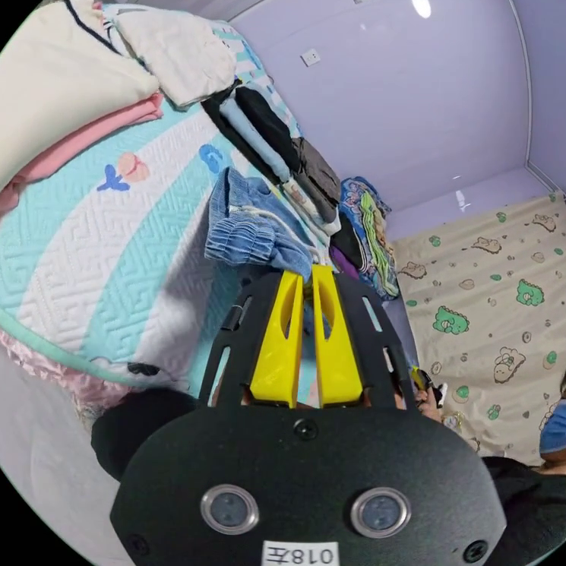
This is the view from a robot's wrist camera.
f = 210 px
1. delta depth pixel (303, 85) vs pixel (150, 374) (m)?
0.97
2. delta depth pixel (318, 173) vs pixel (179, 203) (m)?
0.50
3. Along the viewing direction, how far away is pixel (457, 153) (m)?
1.43
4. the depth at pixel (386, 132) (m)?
1.45
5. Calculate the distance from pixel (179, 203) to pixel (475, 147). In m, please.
2.65
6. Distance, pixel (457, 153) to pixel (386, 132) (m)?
0.86
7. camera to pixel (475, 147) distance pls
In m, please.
1.30
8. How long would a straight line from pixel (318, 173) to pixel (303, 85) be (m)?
1.14
